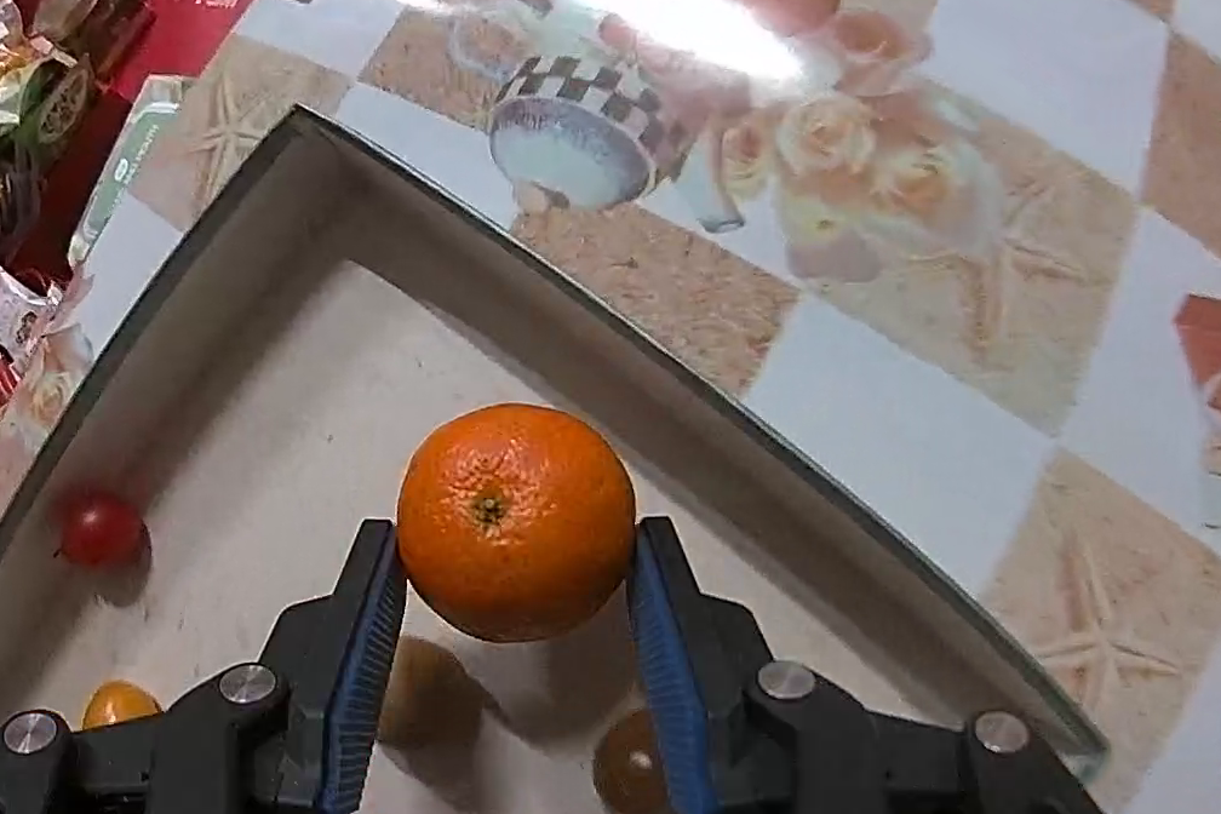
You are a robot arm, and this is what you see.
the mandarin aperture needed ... 0.037 metres
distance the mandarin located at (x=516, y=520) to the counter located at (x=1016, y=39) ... 0.167 metres
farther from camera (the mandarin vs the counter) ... the counter
